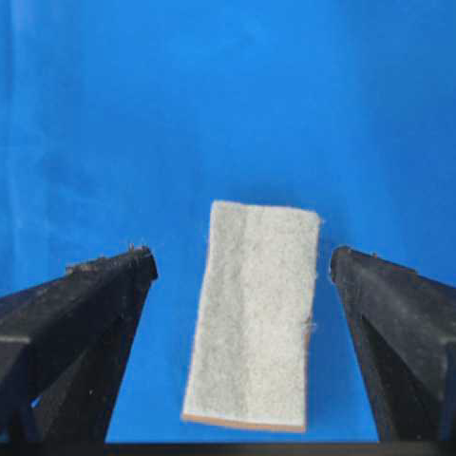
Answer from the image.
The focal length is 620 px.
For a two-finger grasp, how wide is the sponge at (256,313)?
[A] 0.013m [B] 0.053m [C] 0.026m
[B]
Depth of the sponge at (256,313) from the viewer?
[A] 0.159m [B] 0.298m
[B]
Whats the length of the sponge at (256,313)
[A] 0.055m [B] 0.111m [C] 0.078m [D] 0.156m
[B]
